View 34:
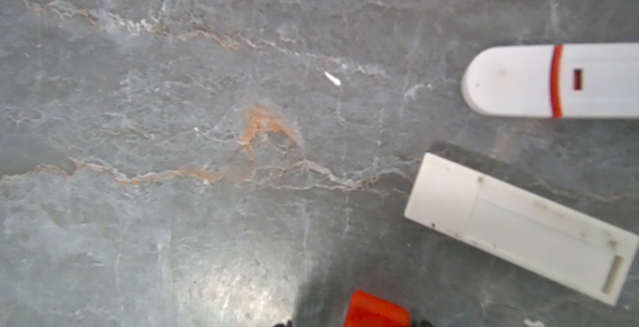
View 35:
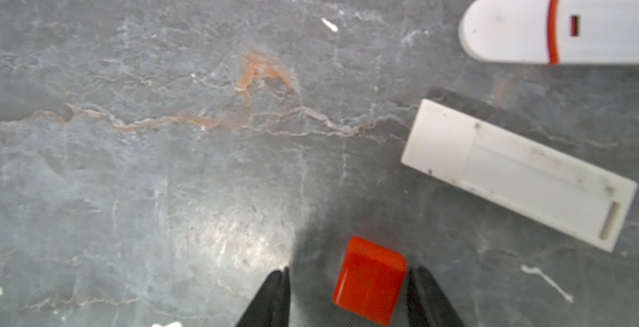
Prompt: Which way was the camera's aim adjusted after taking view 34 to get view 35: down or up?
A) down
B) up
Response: A

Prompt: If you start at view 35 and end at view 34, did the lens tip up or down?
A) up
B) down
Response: A

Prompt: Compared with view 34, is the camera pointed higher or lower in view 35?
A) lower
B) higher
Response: A

